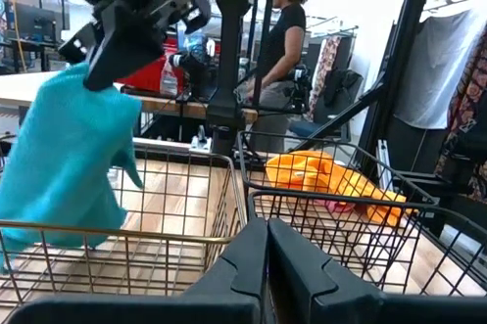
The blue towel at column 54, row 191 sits 24.1 centimetres from the gripper's fingertips.
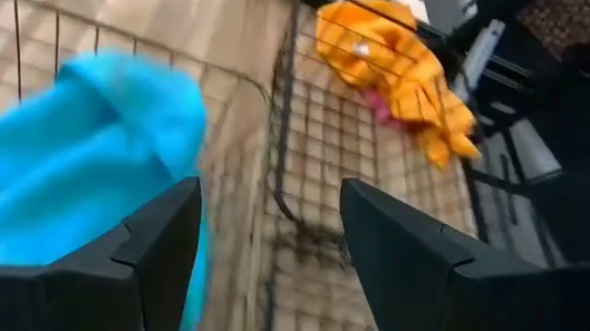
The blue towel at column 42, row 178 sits 17.7 centimetres from the gripper's fingertips.
